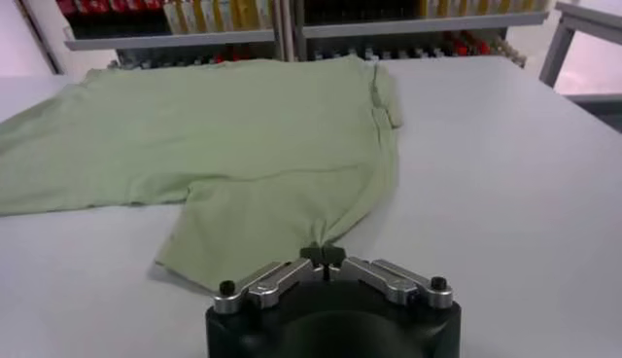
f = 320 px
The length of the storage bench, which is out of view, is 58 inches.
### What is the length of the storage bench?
The storage bench is 58 inches long.

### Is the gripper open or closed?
It appears closed.

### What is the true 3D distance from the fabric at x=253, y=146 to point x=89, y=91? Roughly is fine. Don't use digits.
Three hundred eighty-seven millimetres

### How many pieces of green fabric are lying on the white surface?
There is one piece of green fabric on the white surface.

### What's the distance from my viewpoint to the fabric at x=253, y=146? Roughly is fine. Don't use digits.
Three hundred seventy-seven millimetres

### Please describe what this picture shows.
A robotic gripper is positioned at the edge of a light green cloth item spread on a white surface, with shelves of bottle-like items in the background.

